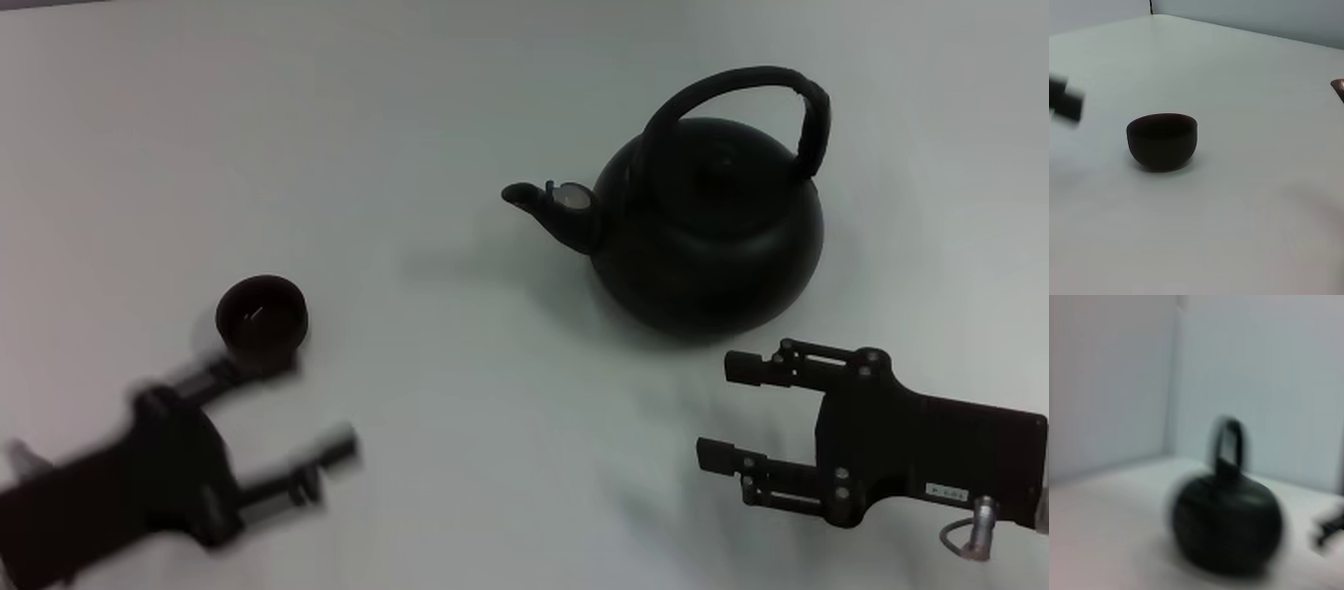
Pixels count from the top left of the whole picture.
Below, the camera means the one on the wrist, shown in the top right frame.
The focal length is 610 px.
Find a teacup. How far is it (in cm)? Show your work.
Location: (1162, 140)
Edges: (1128, 142), (1196, 142)
Size in the image = 1196 - 1128 = 68 px
Actual size ≈ 4.9 cm
Distance from the camera = focal length × actual size / size in the image = 610 × 4.9 / 68 = 44.0 cm
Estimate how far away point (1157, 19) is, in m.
0.954
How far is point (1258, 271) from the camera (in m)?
0.311
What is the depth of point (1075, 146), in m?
0.490
